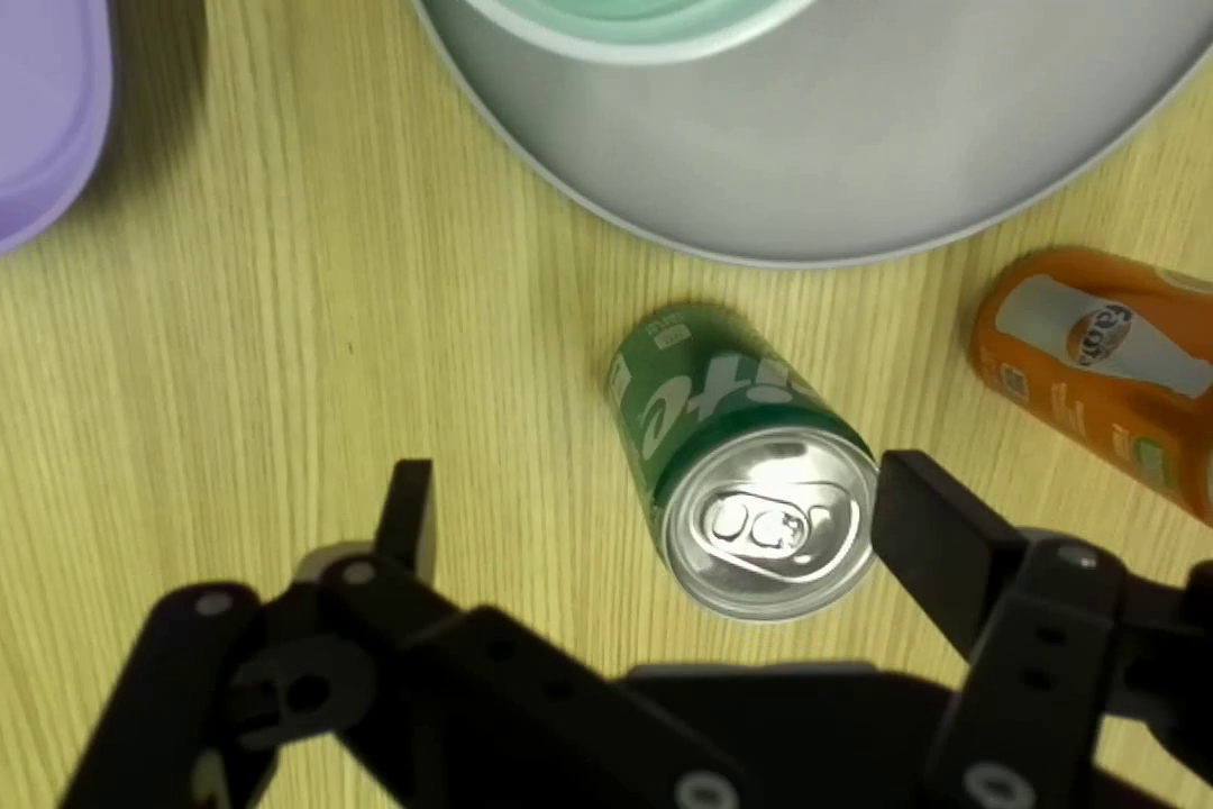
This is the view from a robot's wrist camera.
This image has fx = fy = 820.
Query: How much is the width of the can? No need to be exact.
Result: 2 inches
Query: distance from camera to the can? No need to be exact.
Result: 8 inches
